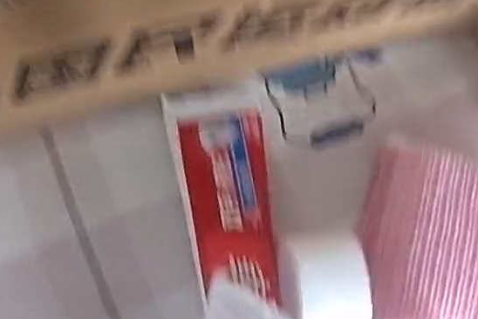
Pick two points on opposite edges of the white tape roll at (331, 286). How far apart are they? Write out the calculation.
Actual span ≈ 3.1 cm
Opposite edges: (285, 297), (370, 288)
Apparent span = sqrt((370 - 285)^2 + (297 - 288)^2) = 85 px
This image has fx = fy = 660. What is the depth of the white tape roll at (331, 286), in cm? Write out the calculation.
Distance from the camera = focal length * actual span / apparent span = 660 * 3.1 / 85 = 24.1 cm
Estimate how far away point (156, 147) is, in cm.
26.9
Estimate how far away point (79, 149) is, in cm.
25.9
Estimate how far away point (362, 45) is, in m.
0.293
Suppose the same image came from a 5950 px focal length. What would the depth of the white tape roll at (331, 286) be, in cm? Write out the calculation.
Distance from the camera = focal length * actual span / apparent span = 5950 * 3.1 / 85 = 217.0 cm
